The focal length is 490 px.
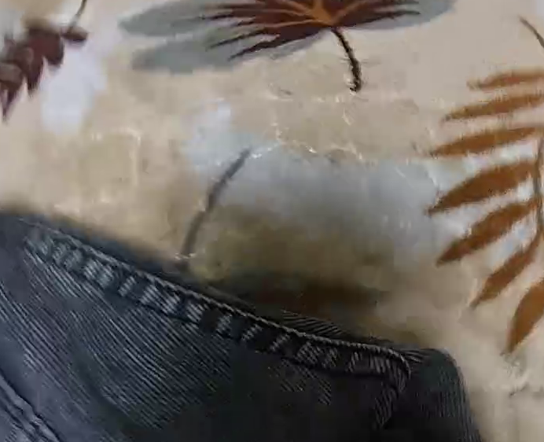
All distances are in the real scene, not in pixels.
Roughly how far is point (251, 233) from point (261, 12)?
0.428 ft

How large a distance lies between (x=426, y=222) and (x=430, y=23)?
11.8cm

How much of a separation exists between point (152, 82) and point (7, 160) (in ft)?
0.261

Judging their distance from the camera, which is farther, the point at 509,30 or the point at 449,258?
the point at 509,30

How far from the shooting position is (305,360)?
129 mm

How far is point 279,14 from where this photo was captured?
0.760 ft

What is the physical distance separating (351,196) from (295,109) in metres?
0.046

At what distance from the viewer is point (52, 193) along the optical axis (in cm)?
19.4

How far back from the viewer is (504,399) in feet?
0.436

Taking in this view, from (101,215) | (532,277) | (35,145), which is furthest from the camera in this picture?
(35,145)

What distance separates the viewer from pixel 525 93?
0.195m

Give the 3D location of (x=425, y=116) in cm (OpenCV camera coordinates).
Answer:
(6.2, -4.5, 19.1)

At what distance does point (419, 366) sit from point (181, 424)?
69 mm

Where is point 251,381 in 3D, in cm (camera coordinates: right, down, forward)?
(-0.7, 4.4, 12.8)

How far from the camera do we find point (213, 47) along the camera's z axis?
22.3 cm

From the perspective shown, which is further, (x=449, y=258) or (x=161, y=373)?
(x=449, y=258)

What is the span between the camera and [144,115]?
0.204 metres

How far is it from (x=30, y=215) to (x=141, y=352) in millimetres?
97

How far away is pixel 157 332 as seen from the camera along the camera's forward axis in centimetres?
13.7

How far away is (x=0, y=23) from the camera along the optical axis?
0.238 meters

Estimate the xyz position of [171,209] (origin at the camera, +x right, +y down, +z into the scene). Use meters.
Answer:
(-0.037, -0.005, 0.178)

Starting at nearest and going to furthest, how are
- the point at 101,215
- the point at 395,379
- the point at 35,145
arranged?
the point at 395,379
the point at 101,215
the point at 35,145

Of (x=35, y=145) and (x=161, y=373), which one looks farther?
(x=35, y=145)
